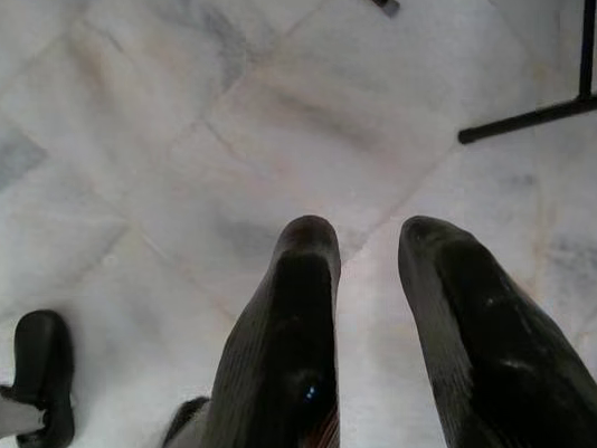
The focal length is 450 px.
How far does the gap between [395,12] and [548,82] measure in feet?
0.94

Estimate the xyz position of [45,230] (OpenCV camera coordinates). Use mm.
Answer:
(-390, 9, 709)

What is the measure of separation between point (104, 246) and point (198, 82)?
30.0cm

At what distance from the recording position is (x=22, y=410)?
55.8cm

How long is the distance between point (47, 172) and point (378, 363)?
23.34 inches

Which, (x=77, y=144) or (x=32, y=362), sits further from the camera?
(x=77, y=144)

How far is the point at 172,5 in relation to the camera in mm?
754

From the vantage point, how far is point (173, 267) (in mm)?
693

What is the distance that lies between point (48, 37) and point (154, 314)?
1.646 ft

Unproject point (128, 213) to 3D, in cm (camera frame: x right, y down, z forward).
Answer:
(-26.4, -1.7, 70.7)

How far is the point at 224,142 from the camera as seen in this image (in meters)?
0.72

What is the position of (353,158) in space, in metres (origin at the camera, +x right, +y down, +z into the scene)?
(0.088, -0.106, 0.708)

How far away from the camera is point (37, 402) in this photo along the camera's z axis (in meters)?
0.60

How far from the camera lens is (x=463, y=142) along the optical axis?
0.70 metres

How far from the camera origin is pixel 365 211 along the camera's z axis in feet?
2.29

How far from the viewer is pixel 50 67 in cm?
75.0

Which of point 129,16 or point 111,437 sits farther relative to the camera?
point 129,16

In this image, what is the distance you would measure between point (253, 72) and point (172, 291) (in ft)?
1.22

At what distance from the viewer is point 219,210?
70.3cm

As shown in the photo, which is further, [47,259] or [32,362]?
[47,259]

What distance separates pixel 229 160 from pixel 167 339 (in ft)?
0.94
